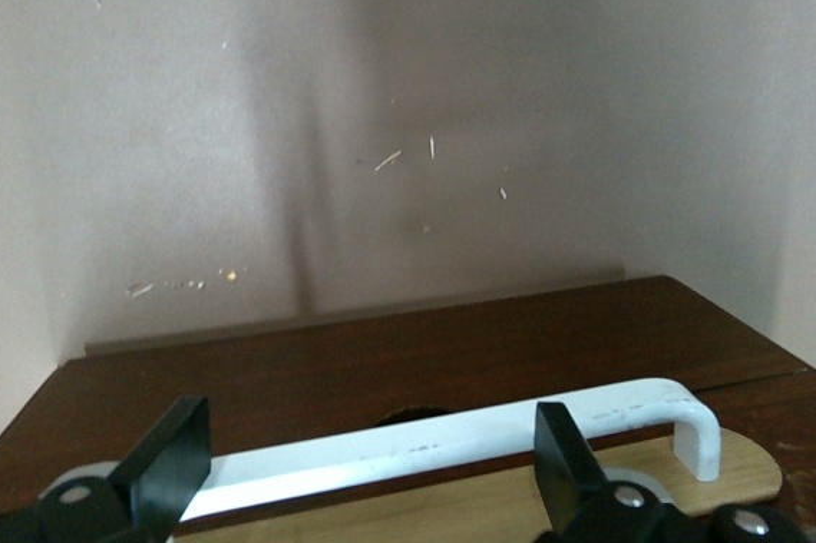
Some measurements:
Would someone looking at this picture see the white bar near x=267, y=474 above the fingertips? No.
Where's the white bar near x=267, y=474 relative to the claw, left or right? Left, I think.
